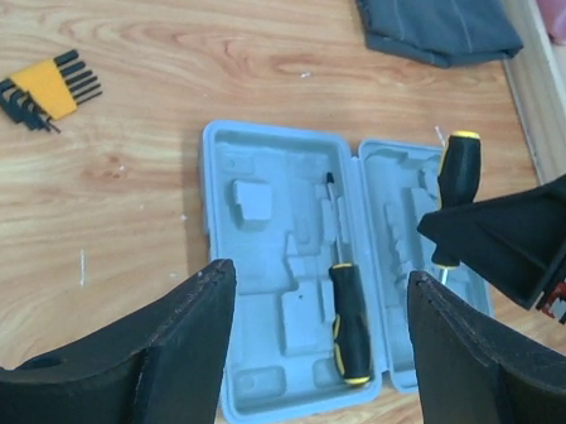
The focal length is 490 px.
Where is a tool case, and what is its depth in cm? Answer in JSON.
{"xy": [270, 220], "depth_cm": 35.9}
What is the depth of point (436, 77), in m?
0.51
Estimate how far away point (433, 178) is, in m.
0.45
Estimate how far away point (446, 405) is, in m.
0.10
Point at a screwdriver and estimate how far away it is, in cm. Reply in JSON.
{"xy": [352, 336], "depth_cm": 34.5}
